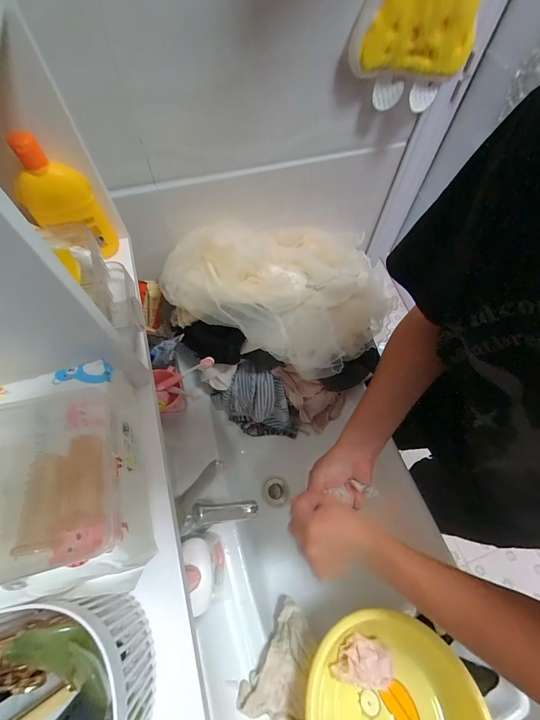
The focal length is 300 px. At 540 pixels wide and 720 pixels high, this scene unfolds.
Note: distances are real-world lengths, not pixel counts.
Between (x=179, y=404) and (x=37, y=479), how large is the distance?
376 mm

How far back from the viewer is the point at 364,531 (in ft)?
1.301

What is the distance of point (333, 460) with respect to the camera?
46.2 cm

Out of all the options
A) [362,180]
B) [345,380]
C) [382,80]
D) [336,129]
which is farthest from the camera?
[345,380]

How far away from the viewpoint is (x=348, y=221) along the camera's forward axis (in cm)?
60.0

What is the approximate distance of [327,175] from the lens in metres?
0.521

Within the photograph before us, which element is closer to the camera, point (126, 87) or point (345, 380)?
point (126, 87)

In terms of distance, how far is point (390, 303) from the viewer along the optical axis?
57.7cm

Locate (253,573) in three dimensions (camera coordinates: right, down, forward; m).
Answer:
(-0.034, 0.452, 0.640)

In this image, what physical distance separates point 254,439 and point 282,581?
0.296 meters

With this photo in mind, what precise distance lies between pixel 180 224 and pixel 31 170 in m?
0.249

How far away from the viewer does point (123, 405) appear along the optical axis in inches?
10.06

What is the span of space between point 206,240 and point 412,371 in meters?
0.387

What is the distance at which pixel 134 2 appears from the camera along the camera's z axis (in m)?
0.218

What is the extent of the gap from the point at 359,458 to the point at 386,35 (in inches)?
21.23

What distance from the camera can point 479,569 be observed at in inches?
45.10

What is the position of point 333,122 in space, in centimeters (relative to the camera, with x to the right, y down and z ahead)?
(9.5, -35.3, 44.8)

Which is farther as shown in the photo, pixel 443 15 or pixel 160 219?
pixel 160 219

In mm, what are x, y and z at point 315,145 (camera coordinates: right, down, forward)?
(71, -335, 473)

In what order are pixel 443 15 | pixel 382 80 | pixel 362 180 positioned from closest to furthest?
pixel 443 15 → pixel 382 80 → pixel 362 180

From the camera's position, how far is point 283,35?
32.4cm

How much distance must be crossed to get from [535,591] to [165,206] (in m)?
1.703
